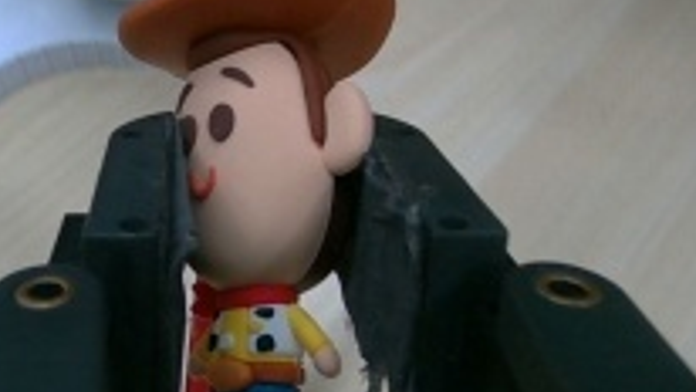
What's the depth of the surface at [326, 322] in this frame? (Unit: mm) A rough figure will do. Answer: 234 millimetres
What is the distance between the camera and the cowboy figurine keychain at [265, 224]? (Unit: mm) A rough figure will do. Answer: 91 millimetres
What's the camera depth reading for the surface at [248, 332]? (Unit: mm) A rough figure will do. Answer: 91 millimetres
